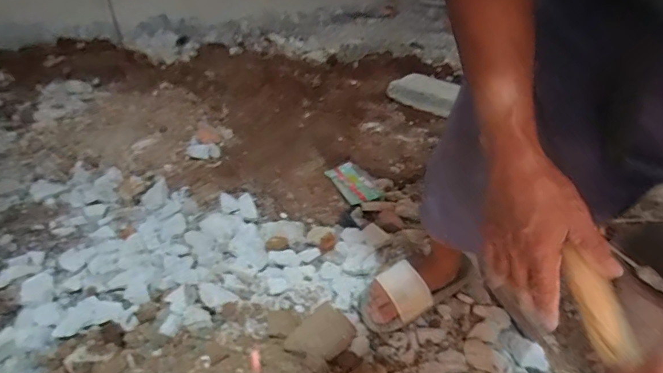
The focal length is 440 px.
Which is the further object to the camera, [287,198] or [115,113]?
[115,113]

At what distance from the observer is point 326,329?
767mm

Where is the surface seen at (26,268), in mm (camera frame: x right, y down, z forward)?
(-635, 171, 950)

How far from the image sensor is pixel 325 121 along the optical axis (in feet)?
5.230

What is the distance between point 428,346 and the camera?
2.620 feet

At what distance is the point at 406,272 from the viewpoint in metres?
0.834

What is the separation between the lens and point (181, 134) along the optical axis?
1.489 m

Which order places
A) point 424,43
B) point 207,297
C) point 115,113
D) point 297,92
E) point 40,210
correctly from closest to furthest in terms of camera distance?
point 207,297
point 40,210
point 115,113
point 297,92
point 424,43

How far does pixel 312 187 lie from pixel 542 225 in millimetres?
953

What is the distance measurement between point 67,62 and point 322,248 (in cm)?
179.6

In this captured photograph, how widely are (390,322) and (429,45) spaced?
206.7 centimetres

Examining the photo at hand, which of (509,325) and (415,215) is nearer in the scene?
(509,325)

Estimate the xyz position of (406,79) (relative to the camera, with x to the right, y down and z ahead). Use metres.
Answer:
(0.307, -0.435, 1.767)

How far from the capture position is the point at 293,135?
1519 millimetres

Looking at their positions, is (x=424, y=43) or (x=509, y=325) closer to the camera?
(x=509, y=325)

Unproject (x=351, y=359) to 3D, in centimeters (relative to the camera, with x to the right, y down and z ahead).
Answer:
(3.6, 30.6, 77.5)

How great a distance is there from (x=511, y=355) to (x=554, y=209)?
1.793ft

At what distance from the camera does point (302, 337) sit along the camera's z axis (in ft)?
2.423

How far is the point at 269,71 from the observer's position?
6.711ft

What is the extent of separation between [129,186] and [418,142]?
0.893 metres

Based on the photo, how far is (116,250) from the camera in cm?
100.8

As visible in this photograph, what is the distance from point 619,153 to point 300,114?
1288 millimetres

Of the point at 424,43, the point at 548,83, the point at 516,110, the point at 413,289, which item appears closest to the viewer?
the point at 516,110
